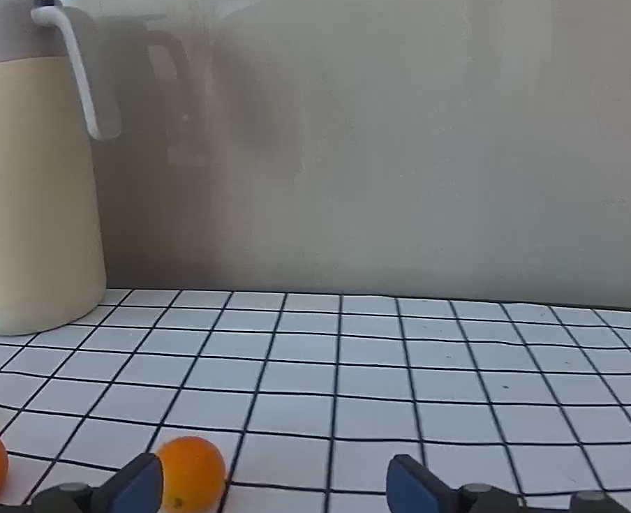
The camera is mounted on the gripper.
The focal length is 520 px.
(1) distance camera the point at (x=473, y=157)
Report lengths in inches. Reply in plain English.
Solution: The point at (x=473, y=157) sits 17.6 inches from the camera.
(2) Tell me the distance between the camera and the point at (x=32, y=216). Report lengths in inches. Reply in plain English.
Solution: The z-distance from the camera to the point at (x=32, y=216) is 13.8 inches.
(3) Looking at this photo, would you say the point at (x=608, y=141) is nearer to the camera than the point at (x=574, y=423)? Answer yes or no.
Solution: No.
(4) Am I right that the point at (x=171, y=24) is closer to the camera than the point at (x=19, y=501), or not? Answer yes or no.
Solution: No.
(5) Please report the distance between the lens and the point at (x=225, y=61). Report lengths in inches. Reply in plain English.
Solution: Relative to the camera, the point at (x=225, y=61) sits at a depth of 17.2 inches.
